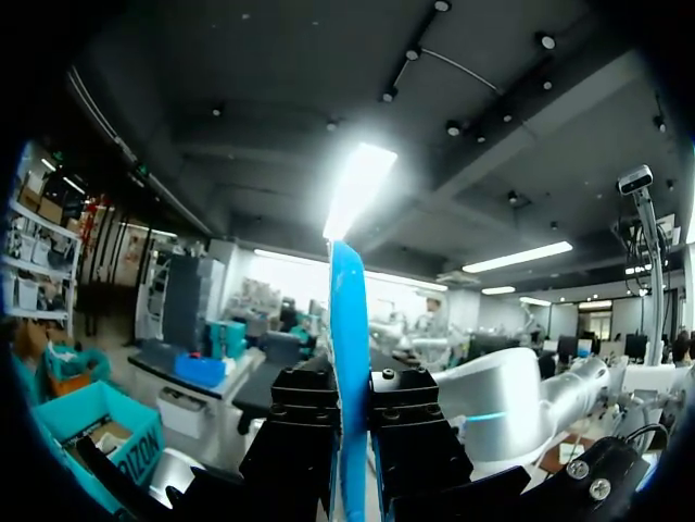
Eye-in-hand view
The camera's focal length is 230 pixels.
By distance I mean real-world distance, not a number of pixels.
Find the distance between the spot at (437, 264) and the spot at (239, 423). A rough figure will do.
209 in

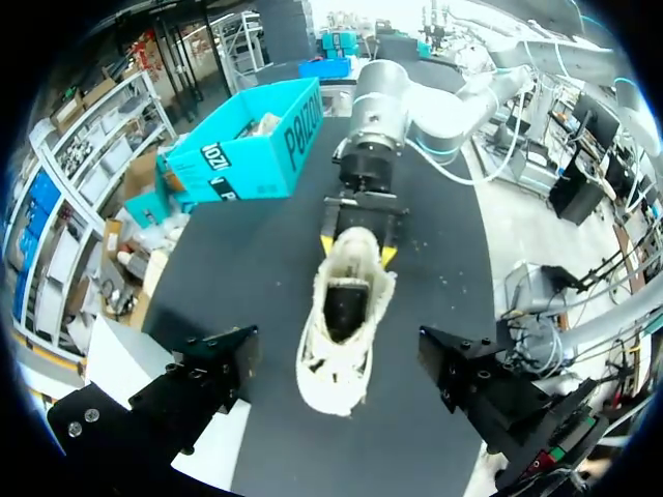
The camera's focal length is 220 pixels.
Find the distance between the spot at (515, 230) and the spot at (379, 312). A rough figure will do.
64 in

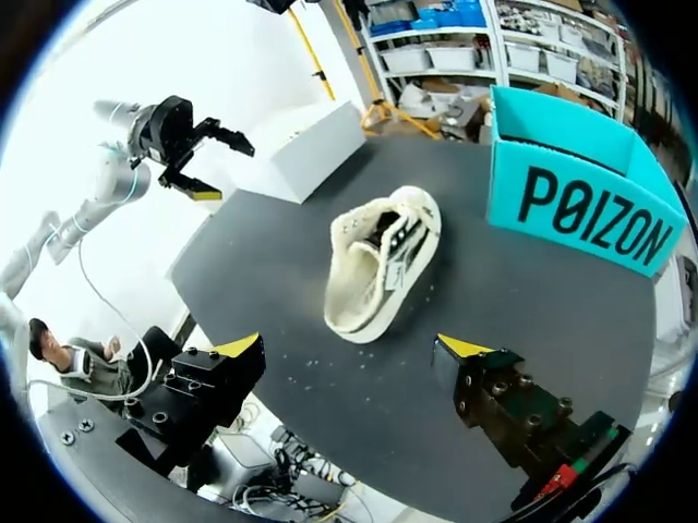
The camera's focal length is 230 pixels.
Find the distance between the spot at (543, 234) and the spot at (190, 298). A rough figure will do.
30 in

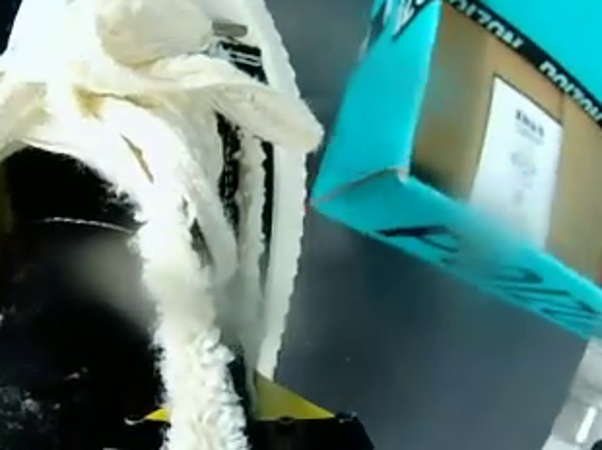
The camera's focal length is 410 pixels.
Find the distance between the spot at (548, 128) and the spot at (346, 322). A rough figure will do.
13 in

